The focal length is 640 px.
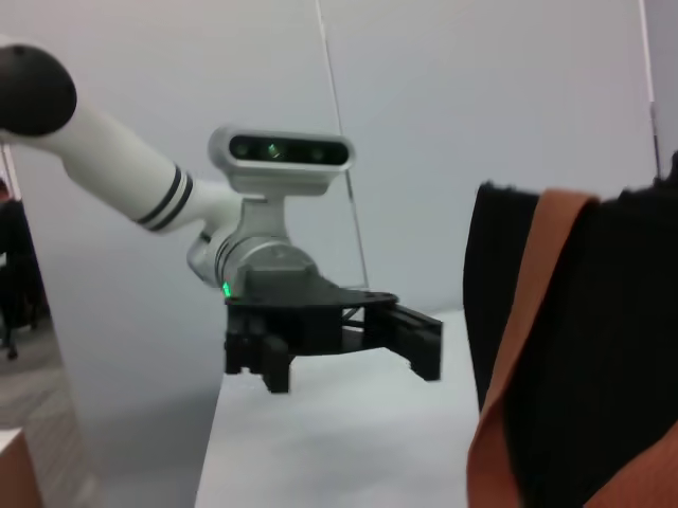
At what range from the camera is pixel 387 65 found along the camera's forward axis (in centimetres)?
79.5

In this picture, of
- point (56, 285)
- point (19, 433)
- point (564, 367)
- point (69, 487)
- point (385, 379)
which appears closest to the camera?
point (564, 367)

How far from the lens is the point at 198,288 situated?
0.815m

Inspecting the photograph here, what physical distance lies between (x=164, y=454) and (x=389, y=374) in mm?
359

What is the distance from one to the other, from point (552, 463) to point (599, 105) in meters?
0.672

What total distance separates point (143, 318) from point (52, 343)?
317.9cm

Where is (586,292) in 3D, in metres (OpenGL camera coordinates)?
(0.091, -0.014, -0.245)

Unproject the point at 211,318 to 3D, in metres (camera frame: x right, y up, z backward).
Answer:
(-0.173, -0.080, -0.823)

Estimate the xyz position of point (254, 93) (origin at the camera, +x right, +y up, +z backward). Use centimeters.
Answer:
(-11.1, 19.7, -78.2)

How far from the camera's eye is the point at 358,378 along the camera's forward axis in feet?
2.208

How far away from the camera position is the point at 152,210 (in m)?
0.518

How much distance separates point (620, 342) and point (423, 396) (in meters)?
0.379

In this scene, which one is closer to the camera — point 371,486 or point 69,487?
point 371,486

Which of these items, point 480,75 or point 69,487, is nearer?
point 480,75

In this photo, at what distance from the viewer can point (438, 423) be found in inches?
21.15

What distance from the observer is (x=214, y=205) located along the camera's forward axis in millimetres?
572

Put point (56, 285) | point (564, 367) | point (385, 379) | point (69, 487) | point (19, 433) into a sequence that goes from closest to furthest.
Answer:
point (564, 367), point (385, 379), point (56, 285), point (19, 433), point (69, 487)

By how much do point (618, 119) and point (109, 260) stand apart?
67.6cm

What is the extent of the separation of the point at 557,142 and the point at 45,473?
1.942m

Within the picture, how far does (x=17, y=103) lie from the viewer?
412 millimetres

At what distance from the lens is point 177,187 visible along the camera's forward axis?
53.0 cm

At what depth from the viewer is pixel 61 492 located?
76.23 inches
